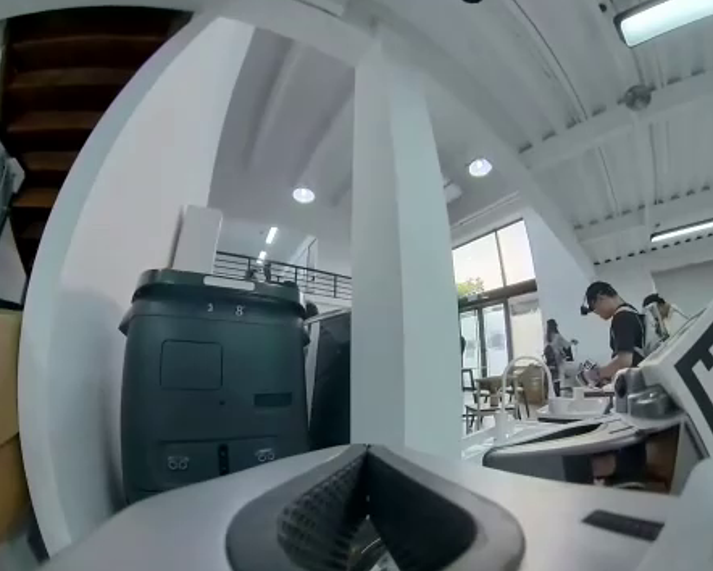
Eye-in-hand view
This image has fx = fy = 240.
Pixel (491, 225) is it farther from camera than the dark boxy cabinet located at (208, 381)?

yes

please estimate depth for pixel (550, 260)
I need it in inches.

~153.4 in

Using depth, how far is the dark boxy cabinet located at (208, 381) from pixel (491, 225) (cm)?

~578.6 cm

